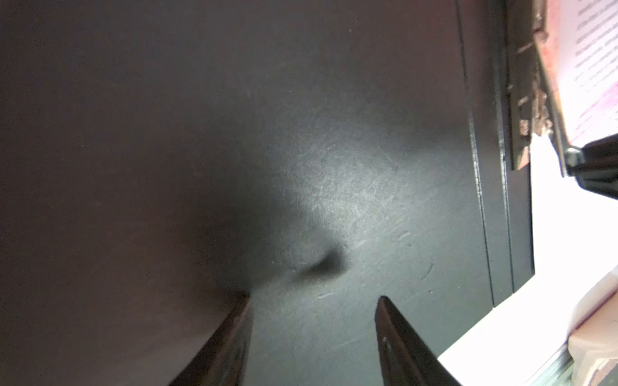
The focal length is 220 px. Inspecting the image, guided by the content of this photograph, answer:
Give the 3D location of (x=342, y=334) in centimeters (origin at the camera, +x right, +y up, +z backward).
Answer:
(1.8, -7.6, -12.1)

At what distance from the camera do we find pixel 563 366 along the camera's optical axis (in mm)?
269

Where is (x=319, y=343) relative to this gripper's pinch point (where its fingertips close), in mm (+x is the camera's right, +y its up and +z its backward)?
(6, -27, -23)

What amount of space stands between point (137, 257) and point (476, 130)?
164 millimetres

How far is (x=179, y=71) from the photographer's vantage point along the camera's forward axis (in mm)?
67

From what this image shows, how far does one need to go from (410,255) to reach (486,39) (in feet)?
0.351

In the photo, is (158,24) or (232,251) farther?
(232,251)

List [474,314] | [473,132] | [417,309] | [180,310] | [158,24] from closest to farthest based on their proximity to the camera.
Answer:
[158,24]
[180,310]
[473,132]
[417,309]
[474,314]

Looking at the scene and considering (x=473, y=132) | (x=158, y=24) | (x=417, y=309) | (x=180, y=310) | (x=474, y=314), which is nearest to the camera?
(x=158, y=24)

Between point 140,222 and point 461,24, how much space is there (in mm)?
150

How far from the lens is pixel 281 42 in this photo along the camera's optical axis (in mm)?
74

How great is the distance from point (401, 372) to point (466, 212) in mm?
97

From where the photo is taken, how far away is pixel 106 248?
0.239ft

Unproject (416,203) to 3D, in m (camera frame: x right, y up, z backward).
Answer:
(0.056, -0.006, -0.114)

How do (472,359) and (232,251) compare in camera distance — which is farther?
(472,359)

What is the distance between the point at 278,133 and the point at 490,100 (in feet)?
0.373

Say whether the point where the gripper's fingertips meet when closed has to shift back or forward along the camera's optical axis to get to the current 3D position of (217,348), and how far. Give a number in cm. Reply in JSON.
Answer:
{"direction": "back", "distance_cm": 2.8}

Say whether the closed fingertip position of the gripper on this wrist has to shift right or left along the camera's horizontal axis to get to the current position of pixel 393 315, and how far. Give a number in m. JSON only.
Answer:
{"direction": "right", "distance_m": 0.032}

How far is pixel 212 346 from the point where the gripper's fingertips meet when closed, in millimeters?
41

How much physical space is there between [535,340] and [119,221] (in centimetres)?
35.4

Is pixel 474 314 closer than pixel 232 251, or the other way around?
pixel 232 251

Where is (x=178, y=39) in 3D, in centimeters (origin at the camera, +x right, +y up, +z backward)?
(-4.0, 4.2, -6.5)

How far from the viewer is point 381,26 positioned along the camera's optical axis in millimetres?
84

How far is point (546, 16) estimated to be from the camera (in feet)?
0.332

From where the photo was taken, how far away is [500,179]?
132mm

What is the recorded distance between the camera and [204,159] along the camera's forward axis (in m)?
0.076

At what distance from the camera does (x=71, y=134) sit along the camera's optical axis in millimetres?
62
